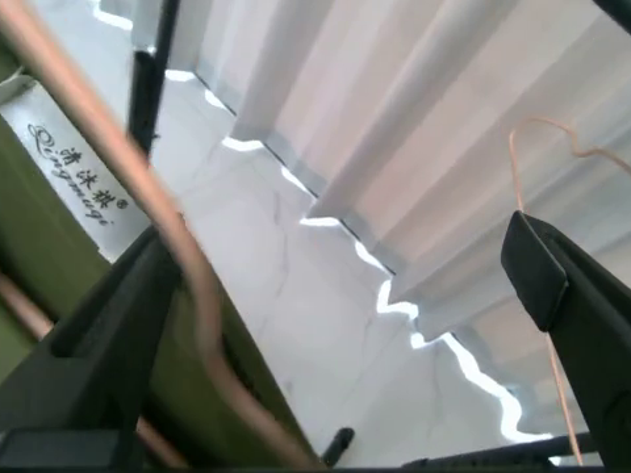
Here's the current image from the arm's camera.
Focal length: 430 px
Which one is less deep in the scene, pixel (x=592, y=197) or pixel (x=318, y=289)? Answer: pixel (x=592, y=197)
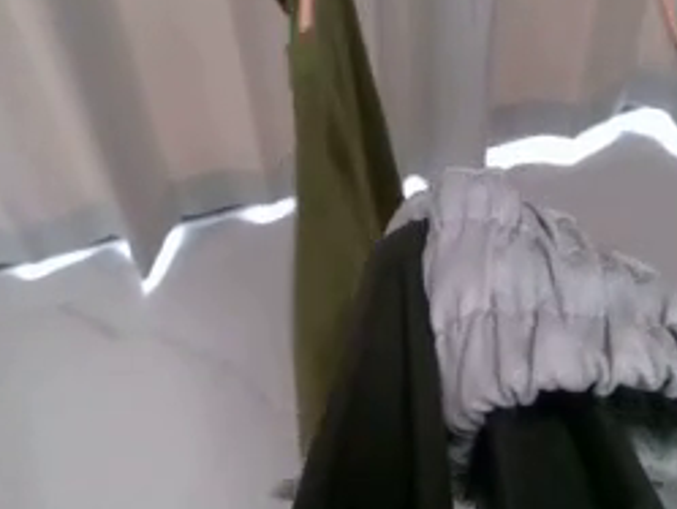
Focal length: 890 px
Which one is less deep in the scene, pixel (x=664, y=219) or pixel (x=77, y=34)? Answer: pixel (x=77, y=34)
